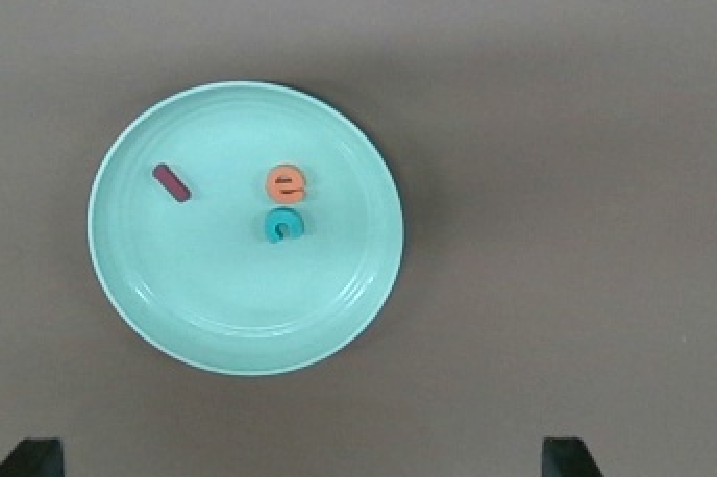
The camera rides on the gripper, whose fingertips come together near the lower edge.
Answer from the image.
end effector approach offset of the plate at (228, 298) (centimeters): 36.9
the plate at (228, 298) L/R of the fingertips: left
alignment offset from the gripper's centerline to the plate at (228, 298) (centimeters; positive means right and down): (-7.6, 6.9)
